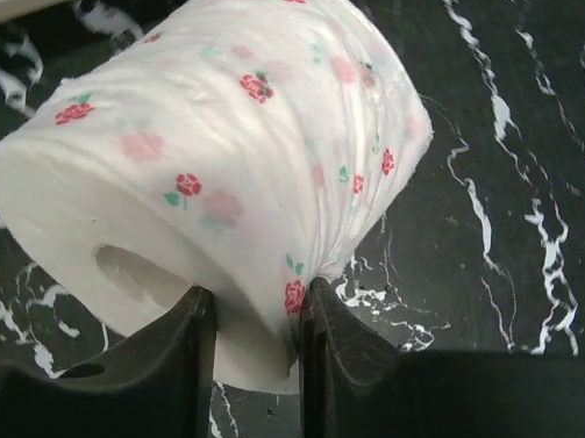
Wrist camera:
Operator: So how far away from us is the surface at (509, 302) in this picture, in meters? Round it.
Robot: 0.29 meters
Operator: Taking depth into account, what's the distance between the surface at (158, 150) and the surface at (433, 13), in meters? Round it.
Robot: 0.24 meters
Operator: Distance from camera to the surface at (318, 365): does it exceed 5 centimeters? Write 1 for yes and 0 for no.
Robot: 1
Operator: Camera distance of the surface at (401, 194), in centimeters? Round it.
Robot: 28 centimeters
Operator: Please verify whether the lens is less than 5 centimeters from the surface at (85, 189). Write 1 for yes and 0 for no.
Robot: 0
